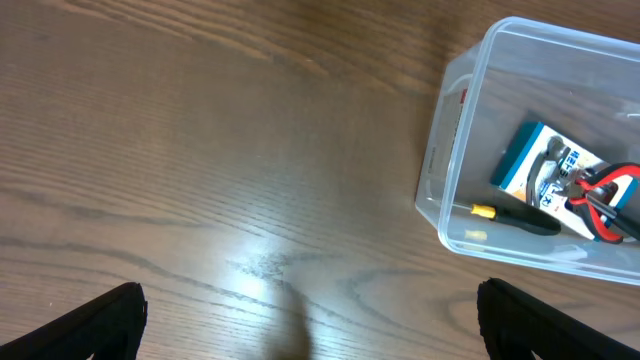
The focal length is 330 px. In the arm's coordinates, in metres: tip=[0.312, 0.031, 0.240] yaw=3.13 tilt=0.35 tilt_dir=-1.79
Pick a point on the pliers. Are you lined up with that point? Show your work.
Pliers: pixel (587, 206)
Where the gripper would land: (303, 184)
Gap right in the picture ≈ 0.281 m
Gap up in the picture ≈ -0.016 m
Picture right, in the arm's axes = (cos(yaw), sin(yaw)) = (cos(3.13), sin(3.13)) = (-1.000, 0.012)
Picture up, in the arm's axes = (-sin(yaw), cos(yaw)) = (-0.012, -1.000)
Move = gap right × picture right + gap up × picture up = 0.281 × (-1.000, 0.012) + (-0.016) × (-0.012, -1.000) = (-0.281, 0.019) m
Target = tip + move = (0.312, 0.031) + (-0.281, 0.019) = (0.031, 0.050) m
Distance to move = √((-0.281)² + 0.019²) = 0.282 m
Lined up (within 0.02 m)? 0.282 ≥ 0.02, so no
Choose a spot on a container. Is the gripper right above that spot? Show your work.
Container: pixel (550, 74)
Where the gripper would land: (303, 184)
Gap right in the picture ≈ 0.257 m
Gap up in the picture ≈ 0.119 m
Picture right, in the arm's axes = (cos(yaw), sin(yaw)) = (cos(3.13), sin(3.13)) = (-1.000, 0.012)
Picture up, in the arm's axes = (-sin(yaw), cos(yaw)) = (-0.012, -1.000)
Move = gap right × picture right + gap up × picture up = 0.257 × (-1.000, 0.012) + 0.119 × (-0.012, -1.000) = (-0.258, -0.116) m
Target = tip + move = (0.312, 0.031) + (-0.258, -0.116) = (0.054, -0.085) m
Distance to move = √((-0.258)² + (-0.116)²) = 0.283 m
Lined up (within 0.02 m)? 0.283 ≥ 0.02, so no
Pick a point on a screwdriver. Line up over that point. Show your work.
Screwdriver: pixel (532, 220)
Where the gripper would land: (303, 184)
Gap right in the picture ≈ 0.251 m
Gap up in the picture ≈ -0.038 m
Picture right, in the arm's axes = (cos(yaw), sin(yaw)) = (cos(3.13), sin(3.13)) = (-1.000, 0.012)
Picture up, in the arm's axes = (-sin(yaw), cos(yaw)) = (-0.012, -1.000)
Move = gap right × picture right + gap up × picture up = 0.251 × (-1.000, 0.012) + (-0.038) × (-0.012, -1.000) = (-0.251, 0.041) m
Target = tip + move = (0.312, 0.031) + (-0.251, 0.041) = (0.061, 0.072) m
Distance to move = √((-0.251)² + 0.041²) = 0.254 m
Lined up to begin with (within 0.02 m)? 0.254 ≥ 0.02, so no
